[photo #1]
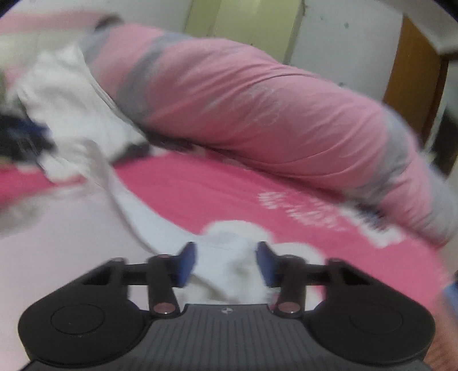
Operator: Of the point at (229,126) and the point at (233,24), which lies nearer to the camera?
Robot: the point at (229,126)
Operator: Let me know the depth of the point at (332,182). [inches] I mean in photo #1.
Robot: ~18.2 inches
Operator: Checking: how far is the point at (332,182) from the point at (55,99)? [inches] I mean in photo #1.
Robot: ~26.8 inches
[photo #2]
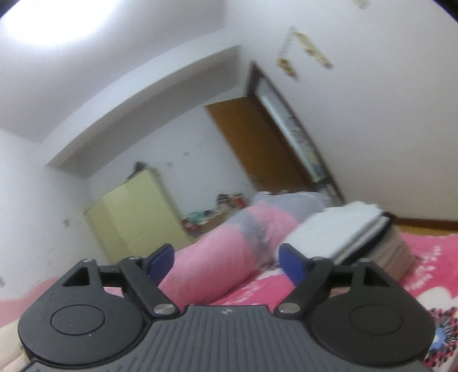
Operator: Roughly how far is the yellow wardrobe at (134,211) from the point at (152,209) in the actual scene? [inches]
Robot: ~8.5 inches
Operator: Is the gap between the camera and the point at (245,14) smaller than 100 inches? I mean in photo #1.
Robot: yes
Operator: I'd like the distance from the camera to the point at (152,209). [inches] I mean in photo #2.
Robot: ~91.1 inches
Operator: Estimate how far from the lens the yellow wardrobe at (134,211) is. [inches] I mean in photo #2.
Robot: ~89.9 inches
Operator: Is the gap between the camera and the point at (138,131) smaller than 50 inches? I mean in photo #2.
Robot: no
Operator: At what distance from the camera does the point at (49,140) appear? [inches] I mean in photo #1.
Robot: ~12.7 inches
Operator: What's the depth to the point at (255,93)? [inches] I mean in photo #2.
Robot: ~106.6 inches
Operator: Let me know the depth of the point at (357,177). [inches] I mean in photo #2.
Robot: ~62.2 inches
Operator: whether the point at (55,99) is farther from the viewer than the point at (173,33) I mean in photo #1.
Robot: no
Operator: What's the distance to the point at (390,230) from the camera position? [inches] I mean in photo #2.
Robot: ~13.9 inches
